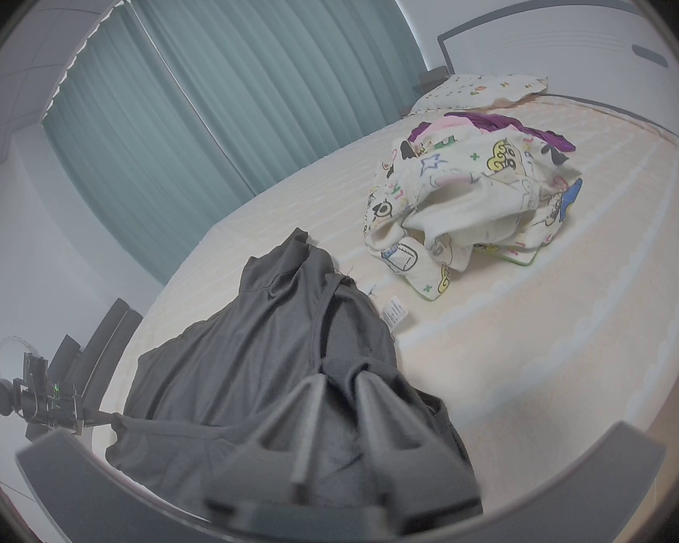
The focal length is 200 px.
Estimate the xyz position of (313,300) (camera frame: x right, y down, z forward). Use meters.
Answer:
(-0.029, 0.033, 0.227)

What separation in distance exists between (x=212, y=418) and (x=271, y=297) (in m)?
0.173

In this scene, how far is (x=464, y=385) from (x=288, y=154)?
5.426 feet

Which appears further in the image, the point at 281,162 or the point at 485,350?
the point at 281,162

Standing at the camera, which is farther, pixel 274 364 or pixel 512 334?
pixel 274 364

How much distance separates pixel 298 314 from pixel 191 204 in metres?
1.889

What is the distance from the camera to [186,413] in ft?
0.616

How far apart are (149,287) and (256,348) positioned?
2.530 metres

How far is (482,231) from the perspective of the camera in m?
0.142

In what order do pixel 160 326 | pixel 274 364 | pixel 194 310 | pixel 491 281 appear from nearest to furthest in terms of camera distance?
pixel 491 281 → pixel 274 364 → pixel 194 310 → pixel 160 326

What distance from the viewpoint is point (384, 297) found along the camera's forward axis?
204 millimetres

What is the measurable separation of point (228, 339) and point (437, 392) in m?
0.265

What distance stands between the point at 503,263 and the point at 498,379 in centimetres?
11.6

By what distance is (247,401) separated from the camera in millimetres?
172

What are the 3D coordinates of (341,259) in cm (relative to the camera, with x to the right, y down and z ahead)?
(0.3, -1.7, 28.7)

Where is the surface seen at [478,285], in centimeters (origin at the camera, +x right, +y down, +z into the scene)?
(13.2, 1.3, 16.9)

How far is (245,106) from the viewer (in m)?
1.112

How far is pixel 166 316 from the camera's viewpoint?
500 mm

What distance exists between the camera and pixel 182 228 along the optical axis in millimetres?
1598

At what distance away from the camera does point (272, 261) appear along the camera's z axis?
0.349 m

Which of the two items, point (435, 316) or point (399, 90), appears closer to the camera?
point (435, 316)

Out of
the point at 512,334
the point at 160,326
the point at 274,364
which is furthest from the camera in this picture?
the point at 160,326

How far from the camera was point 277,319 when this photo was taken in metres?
0.243
